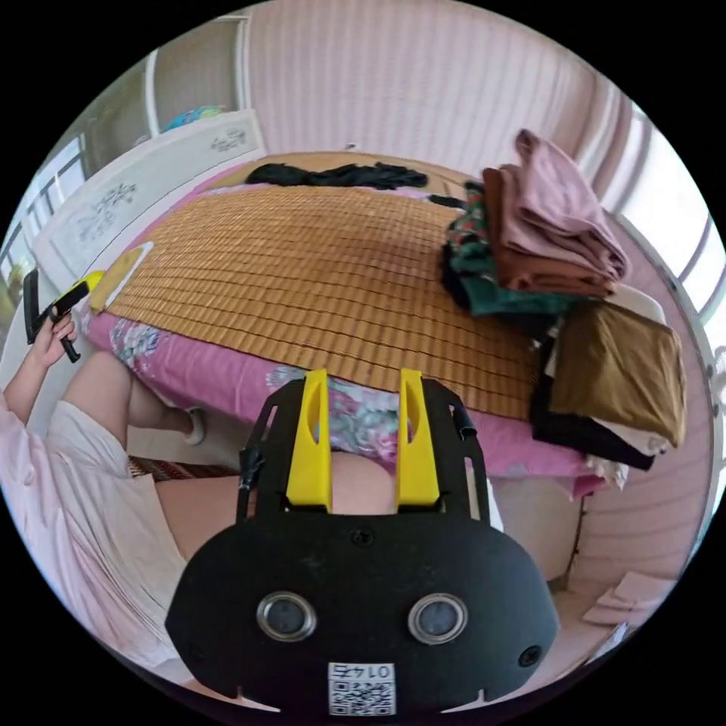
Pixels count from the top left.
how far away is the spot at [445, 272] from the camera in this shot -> 466 mm
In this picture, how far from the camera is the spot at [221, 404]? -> 326 mm
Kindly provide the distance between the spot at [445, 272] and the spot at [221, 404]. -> 564 mm
